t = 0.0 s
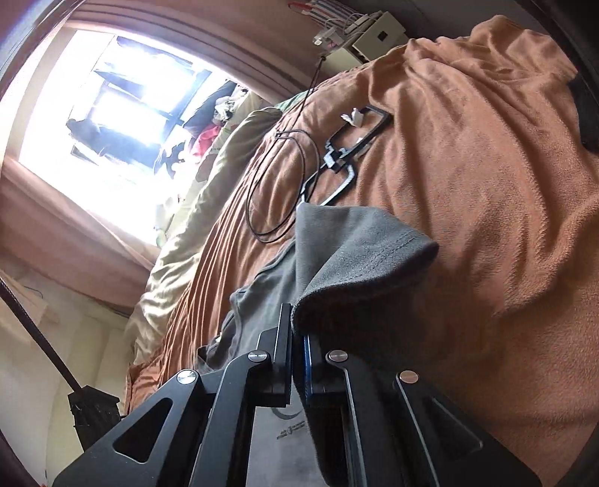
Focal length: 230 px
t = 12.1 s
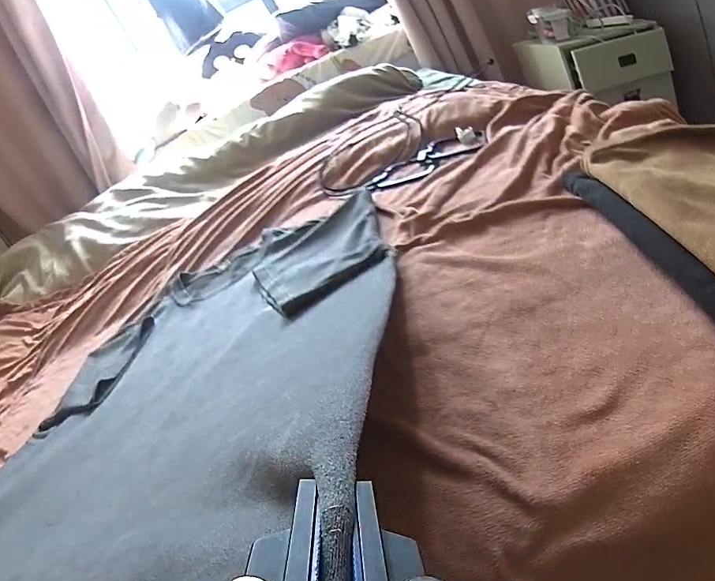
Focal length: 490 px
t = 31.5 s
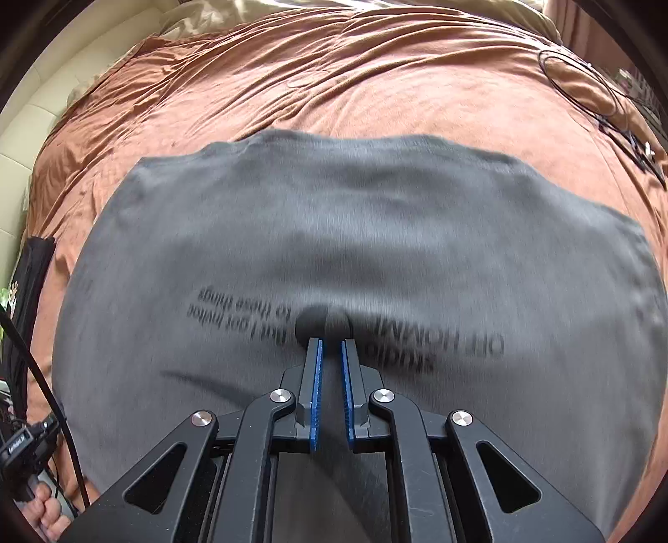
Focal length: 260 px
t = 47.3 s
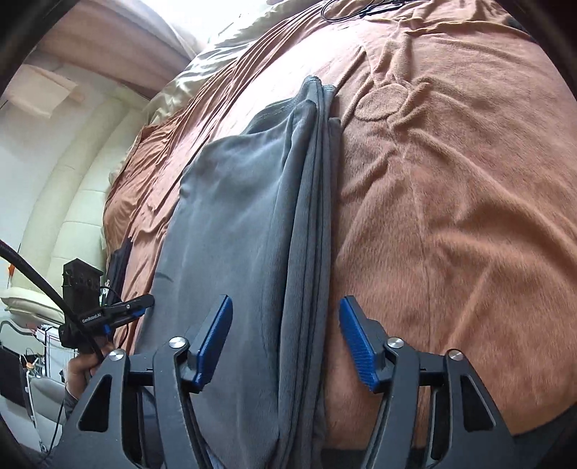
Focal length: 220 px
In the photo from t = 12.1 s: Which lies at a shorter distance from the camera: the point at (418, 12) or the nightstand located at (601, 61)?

The nightstand located at (601, 61)

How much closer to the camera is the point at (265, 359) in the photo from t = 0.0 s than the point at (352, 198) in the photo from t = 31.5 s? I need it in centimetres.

8 cm

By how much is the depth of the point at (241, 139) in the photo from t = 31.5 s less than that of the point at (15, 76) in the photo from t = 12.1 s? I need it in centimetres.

122 cm

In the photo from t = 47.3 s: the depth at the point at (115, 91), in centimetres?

105 cm

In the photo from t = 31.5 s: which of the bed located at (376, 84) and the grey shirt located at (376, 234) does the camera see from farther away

The bed

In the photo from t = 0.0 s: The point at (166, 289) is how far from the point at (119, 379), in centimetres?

99 cm

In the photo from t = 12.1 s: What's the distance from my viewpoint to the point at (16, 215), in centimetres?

167 cm

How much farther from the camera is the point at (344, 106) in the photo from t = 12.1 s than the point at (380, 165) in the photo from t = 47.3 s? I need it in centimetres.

120 cm

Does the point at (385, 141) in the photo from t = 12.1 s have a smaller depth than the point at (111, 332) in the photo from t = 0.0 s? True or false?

True

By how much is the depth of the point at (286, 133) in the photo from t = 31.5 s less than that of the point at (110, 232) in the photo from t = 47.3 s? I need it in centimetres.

63 cm

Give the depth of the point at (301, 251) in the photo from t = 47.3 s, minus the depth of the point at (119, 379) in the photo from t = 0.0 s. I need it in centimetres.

-93 cm

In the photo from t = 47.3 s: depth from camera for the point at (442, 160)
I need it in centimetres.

11 cm

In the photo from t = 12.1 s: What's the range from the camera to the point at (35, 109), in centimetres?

153 cm

